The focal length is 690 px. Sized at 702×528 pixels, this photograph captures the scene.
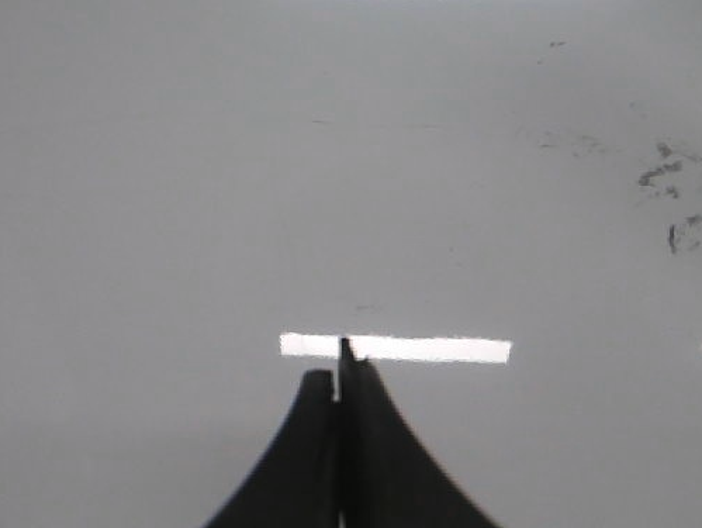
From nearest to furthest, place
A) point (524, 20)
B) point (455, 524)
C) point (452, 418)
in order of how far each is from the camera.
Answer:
point (455, 524)
point (452, 418)
point (524, 20)

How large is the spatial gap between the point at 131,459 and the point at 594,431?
0.720 ft

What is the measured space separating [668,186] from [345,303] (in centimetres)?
17.2

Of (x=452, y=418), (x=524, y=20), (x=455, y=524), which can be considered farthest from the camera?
(x=524, y=20)

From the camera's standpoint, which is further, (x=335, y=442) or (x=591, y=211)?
(x=591, y=211)

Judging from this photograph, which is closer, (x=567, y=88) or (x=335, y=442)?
(x=335, y=442)

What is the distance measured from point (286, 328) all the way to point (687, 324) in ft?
0.635

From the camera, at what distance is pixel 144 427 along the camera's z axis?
33.6 centimetres

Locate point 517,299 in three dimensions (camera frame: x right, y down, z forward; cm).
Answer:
(8.1, 1.7, 34.5)

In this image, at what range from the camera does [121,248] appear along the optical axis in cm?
34.8

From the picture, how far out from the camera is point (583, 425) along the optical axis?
1.105 ft

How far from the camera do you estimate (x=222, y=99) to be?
1.175 ft

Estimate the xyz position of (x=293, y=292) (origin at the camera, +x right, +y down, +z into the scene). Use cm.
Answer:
(-2.9, 1.4, 34.5)

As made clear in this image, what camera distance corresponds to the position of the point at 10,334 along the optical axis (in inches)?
13.45

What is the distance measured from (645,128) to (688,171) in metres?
0.030

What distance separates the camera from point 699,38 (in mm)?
364

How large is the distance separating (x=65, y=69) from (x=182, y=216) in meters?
0.102

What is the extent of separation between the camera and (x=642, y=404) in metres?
0.338

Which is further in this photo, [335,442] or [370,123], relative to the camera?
[370,123]

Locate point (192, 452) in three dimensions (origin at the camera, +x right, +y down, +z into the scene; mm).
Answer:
(-76, 90, 334)

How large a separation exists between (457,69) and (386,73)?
3.8cm

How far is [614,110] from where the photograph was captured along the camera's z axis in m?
0.358

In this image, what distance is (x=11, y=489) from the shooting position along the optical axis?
1.085 feet
